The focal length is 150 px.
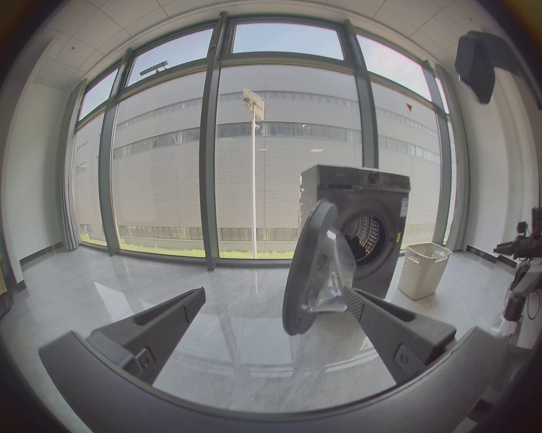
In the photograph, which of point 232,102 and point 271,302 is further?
point 232,102

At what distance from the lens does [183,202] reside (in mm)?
1265

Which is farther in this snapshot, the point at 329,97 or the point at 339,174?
the point at 329,97

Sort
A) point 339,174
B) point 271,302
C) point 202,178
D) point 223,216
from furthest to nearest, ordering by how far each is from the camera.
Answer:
point 223,216
point 202,178
point 271,302
point 339,174

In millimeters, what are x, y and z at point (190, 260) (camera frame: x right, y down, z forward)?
(-782, 437, 1309)

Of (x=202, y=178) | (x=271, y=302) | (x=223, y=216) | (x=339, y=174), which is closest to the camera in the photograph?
(x=339, y=174)

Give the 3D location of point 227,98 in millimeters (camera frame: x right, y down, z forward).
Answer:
(-390, -1087, 1099)

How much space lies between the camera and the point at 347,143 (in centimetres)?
118.3

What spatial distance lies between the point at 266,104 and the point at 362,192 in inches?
44.11

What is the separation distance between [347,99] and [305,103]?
450mm

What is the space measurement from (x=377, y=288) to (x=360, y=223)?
43.3 cm

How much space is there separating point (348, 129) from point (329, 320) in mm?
1541

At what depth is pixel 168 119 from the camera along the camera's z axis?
42.64 inches

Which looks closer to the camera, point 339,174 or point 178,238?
point 339,174

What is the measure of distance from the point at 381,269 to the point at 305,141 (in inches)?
44.70

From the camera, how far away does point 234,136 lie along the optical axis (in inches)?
46.10

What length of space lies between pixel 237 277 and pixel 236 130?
1271mm

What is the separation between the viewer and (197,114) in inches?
42.69

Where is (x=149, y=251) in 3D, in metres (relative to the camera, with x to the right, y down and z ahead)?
(-1.384, 0.405, 1.367)

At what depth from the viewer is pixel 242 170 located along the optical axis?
1228 mm

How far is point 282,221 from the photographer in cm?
131.0

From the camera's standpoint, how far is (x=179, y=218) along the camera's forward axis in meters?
1.30

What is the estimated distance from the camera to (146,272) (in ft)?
3.53
